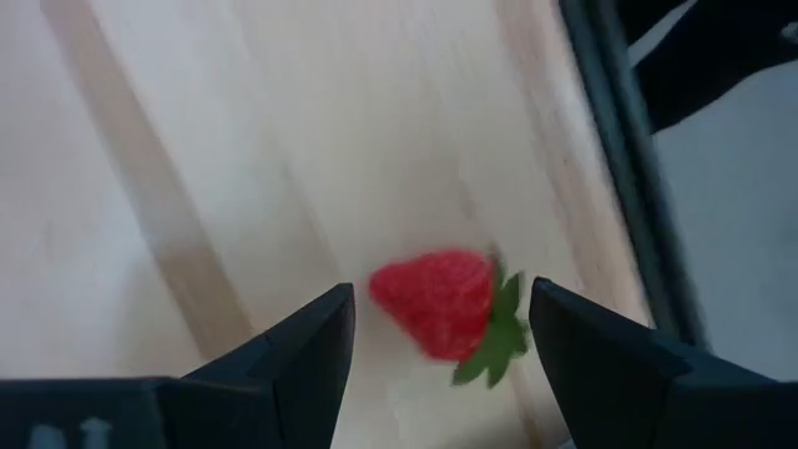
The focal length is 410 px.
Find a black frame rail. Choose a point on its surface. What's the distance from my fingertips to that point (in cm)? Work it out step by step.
Where the fingertips would meet: at (440, 299), depth ≈ 11.0 cm
Black frame rail: at (624, 164), depth ≈ 14.7 cm
Forward = object depth − fingertip depth = 14.7 − 11.0 = 3.7 cm
Right of the fingertips ≈ 7.1 cm
Down from the fingertips ≈ -4.3 cm
Distance = √(forward² + right² + down²) = √(3.7² + 7.1² + (-4.3)²) = 9.1 cm
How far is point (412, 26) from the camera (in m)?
0.128
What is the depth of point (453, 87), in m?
0.132
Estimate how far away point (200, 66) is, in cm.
11.4
